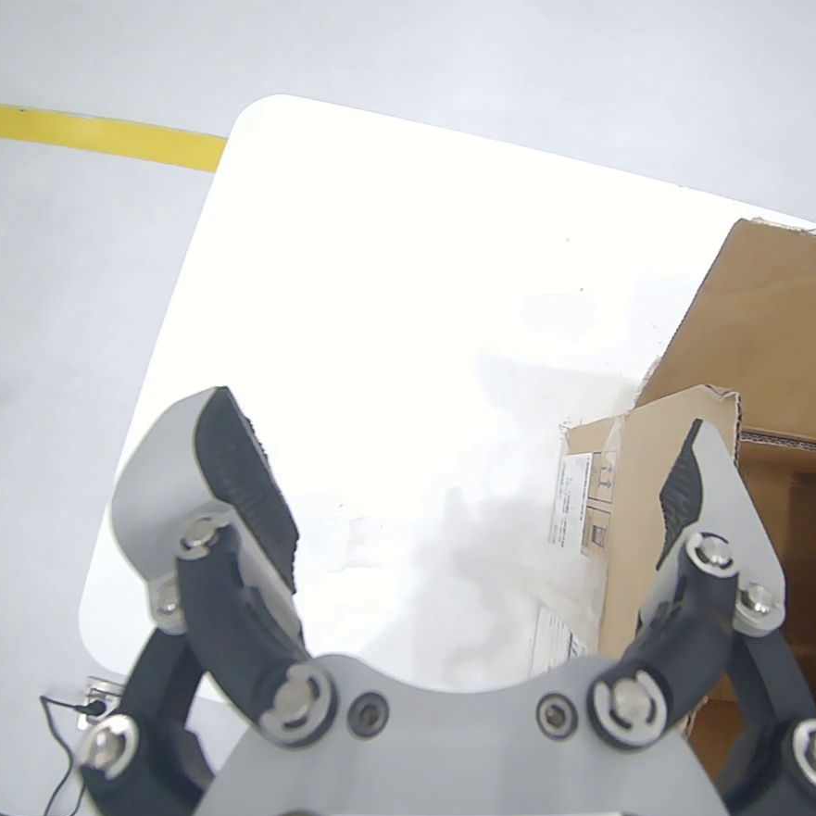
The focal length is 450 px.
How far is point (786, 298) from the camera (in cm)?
20.1
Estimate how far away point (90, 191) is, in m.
1.054
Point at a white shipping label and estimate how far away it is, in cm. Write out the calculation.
Pixel: (575, 465)
Endpoints: (564, 547), (576, 454)
Size in the image = √((576 - 564)² + (547 - 454)²) = 94 px
Real size ≈ 8.0 cm
Depth = focal length · real size / size in the image = 450 · 8.0 / 94 = 38.3 cm
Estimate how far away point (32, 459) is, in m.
0.960
